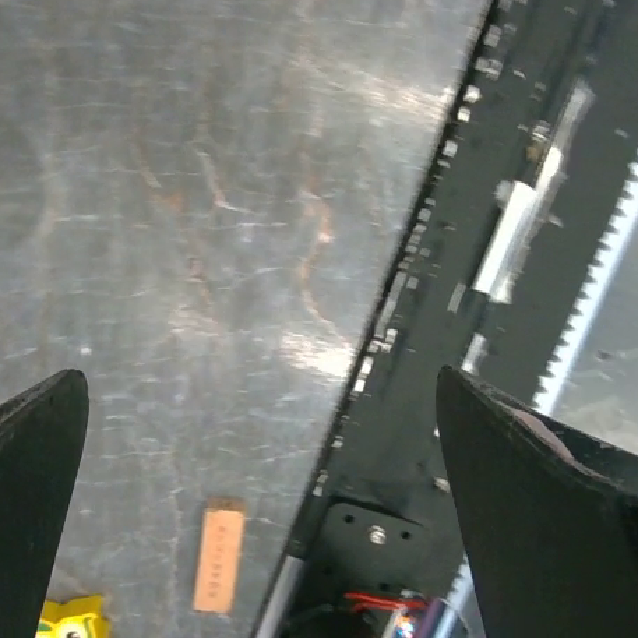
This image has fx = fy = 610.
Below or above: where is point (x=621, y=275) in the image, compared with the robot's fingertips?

above

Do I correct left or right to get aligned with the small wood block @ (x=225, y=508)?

left

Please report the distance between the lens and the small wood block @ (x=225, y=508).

approx. 38.3 centimeters

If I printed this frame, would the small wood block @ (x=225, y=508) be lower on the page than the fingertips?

yes

